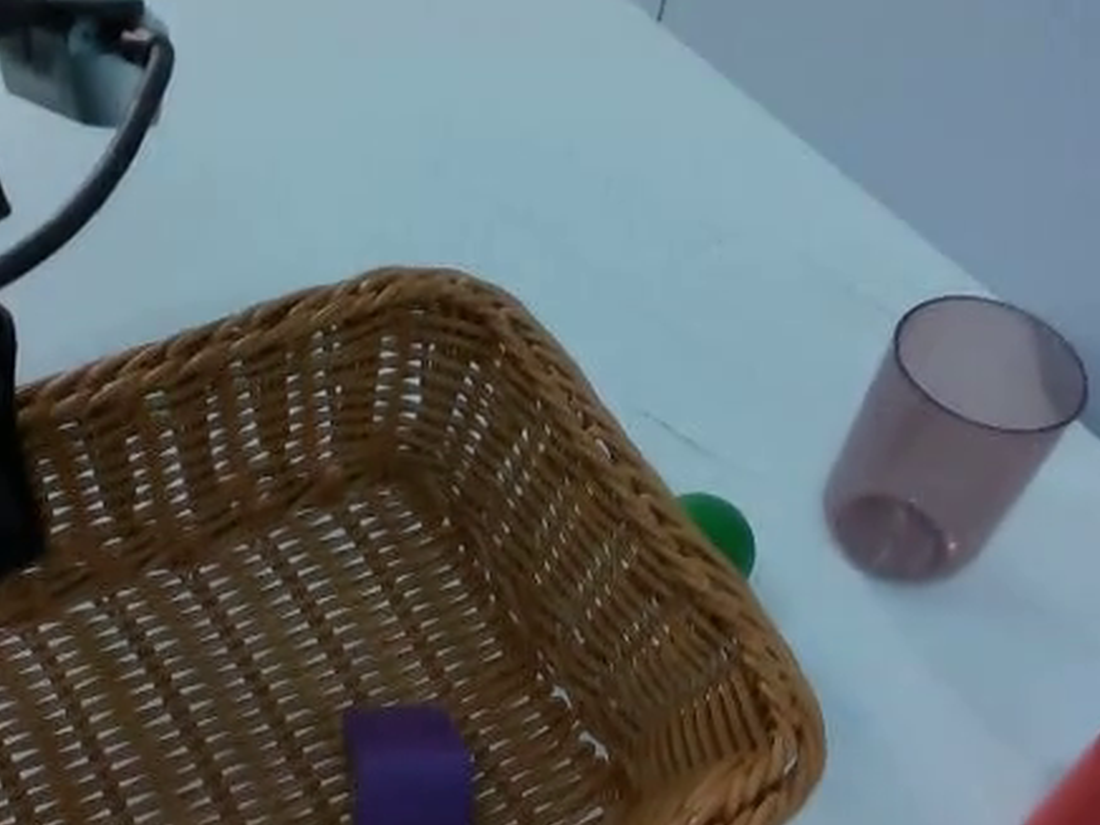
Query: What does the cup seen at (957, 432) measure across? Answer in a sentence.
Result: Side to side, the width of the cup seen at (957, 432) is about 67 mm.
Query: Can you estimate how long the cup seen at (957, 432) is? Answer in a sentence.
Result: The estimate for the length of the cup seen at (957, 432) is 113 mm.
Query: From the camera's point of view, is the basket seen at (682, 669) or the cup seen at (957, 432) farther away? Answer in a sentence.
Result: As for the cup seen at (957, 432) and the basket seen at (682, 669), the farther away is the cup.
